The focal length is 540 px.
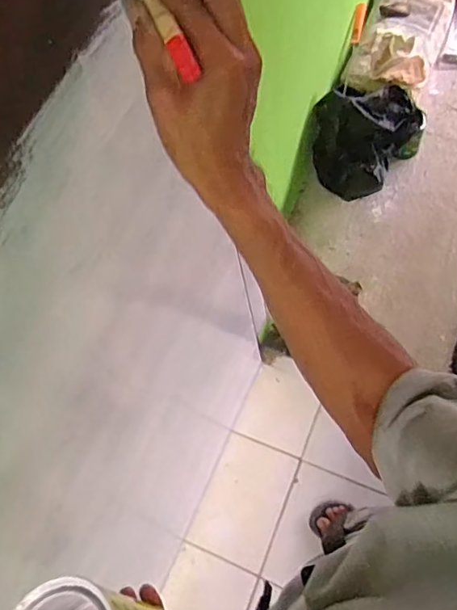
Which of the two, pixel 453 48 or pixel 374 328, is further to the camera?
pixel 453 48

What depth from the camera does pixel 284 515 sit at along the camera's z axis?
142.4 cm

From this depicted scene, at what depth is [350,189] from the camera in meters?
1.711

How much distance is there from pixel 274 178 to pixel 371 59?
530 mm

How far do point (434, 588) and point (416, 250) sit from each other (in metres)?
1.466

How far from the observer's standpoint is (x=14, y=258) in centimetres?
39.6

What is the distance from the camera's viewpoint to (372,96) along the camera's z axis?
5.215ft

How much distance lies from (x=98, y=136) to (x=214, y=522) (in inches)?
47.76

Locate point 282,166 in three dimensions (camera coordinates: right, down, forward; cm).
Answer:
(16.4, -42.5, 165.4)

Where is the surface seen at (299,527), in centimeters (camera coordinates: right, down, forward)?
(18.6, 57.7, 141.4)

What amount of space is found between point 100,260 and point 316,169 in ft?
4.416

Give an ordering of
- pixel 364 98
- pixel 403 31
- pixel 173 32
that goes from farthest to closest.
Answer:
1. pixel 403 31
2. pixel 364 98
3. pixel 173 32

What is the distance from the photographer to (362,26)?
1.837 metres

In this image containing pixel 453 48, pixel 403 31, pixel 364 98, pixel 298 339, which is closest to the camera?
pixel 298 339

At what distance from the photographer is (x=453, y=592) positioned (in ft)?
0.923

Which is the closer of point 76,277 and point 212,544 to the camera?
point 76,277

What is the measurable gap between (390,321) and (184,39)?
1.406 m

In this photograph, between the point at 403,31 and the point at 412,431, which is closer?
the point at 412,431

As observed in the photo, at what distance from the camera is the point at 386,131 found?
1617mm

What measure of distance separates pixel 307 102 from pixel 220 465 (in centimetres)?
108.5

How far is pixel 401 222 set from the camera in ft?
5.543

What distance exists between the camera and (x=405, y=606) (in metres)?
0.307

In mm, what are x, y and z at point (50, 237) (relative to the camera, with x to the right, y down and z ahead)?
(-141, -53, 426)
